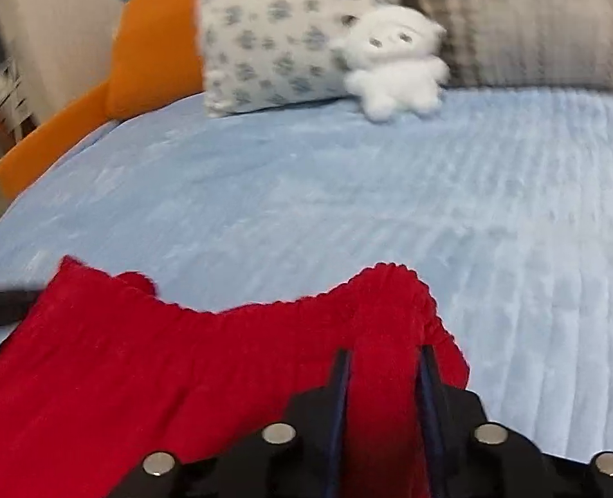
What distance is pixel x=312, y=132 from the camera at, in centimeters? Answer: 50.4
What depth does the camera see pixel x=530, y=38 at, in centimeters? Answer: 37.1
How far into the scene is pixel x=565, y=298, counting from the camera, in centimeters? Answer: 19.6
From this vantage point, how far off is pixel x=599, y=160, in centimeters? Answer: 28.5
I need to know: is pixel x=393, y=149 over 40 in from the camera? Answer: no
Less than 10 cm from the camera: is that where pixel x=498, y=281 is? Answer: no
